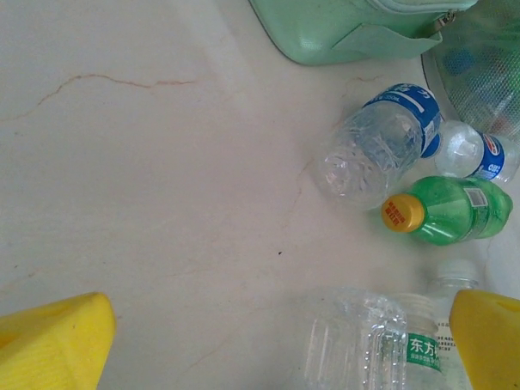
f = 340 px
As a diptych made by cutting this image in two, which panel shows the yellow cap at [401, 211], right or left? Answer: right
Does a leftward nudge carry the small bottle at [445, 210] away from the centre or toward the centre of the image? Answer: toward the centre
